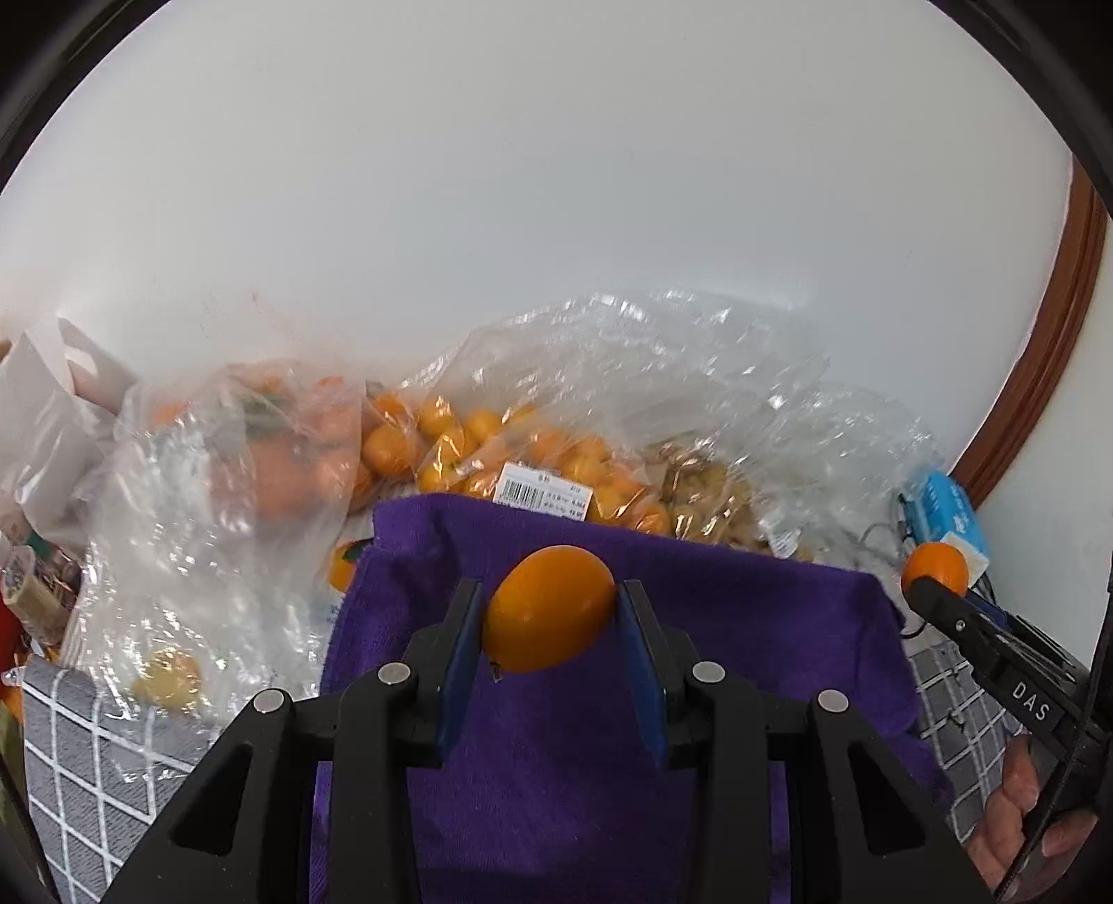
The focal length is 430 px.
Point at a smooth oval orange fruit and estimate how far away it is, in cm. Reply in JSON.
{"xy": [554, 603], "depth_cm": 10.8}
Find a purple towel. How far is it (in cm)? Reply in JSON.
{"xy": [550, 804], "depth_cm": 15.3}
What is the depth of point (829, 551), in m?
0.28
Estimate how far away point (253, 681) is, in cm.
16.0
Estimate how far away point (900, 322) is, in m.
0.29
